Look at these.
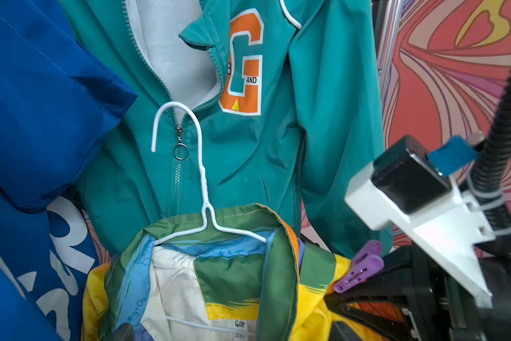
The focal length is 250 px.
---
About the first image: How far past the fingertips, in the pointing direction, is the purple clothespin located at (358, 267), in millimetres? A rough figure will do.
Approximately 86 mm.
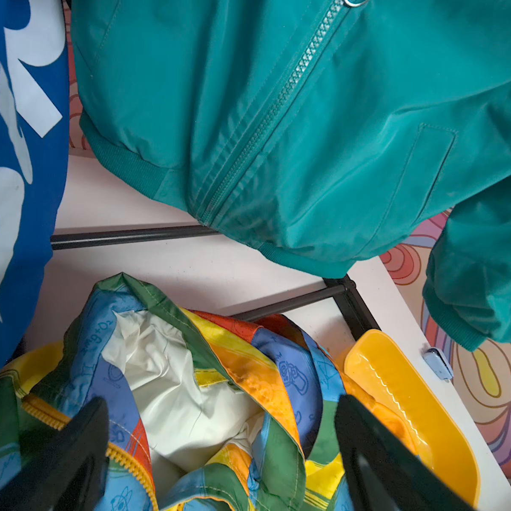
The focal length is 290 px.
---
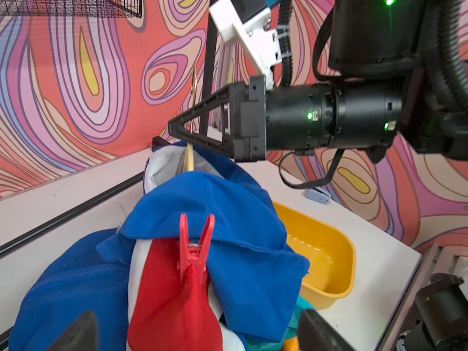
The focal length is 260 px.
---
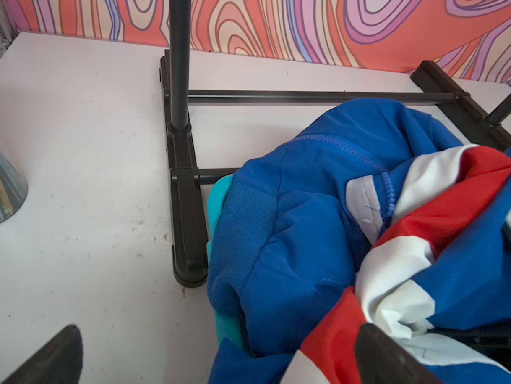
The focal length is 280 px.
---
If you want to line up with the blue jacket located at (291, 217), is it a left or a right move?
Right.
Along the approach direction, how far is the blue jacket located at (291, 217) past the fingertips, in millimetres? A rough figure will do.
Approximately 101 mm.
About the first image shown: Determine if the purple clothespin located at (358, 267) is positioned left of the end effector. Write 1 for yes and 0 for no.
0
